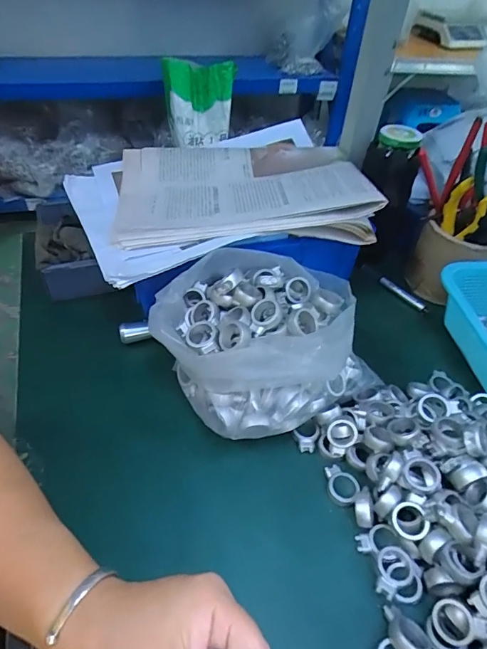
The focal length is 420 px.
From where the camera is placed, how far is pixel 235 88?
1663 mm

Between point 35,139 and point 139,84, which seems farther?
point 35,139

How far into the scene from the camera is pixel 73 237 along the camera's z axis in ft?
1.578

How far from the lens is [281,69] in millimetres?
1553

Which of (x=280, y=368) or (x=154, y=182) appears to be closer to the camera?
(x=280, y=368)

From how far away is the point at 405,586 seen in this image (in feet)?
0.972

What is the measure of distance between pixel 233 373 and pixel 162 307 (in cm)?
9.3

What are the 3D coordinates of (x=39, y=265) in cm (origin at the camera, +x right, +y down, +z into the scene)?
(-22.7, -6.6, 46.6)

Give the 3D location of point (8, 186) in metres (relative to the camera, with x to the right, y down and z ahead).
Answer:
(-1.243, -0.732, 2.214)

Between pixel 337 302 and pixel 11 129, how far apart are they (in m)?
2.533

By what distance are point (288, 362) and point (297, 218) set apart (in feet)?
0.572

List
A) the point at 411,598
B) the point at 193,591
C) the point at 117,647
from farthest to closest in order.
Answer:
1. the point at 411,598
2. the point at 193,591
3. the point at 117,647

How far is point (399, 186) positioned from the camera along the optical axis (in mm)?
497

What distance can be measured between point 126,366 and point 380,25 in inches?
17.29

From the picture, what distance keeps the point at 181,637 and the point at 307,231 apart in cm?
35.7

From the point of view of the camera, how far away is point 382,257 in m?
0.559

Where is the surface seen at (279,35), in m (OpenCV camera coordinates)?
(0.131, -1.050, 1.524)

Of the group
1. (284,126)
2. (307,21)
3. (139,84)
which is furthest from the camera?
(139,84)

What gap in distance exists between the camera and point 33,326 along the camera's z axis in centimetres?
47.0

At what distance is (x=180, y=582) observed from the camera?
22.9 centimetres

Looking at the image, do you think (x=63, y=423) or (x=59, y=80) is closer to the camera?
(x=63, y=423)

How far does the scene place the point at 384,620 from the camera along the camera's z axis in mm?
289

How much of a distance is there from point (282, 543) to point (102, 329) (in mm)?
308
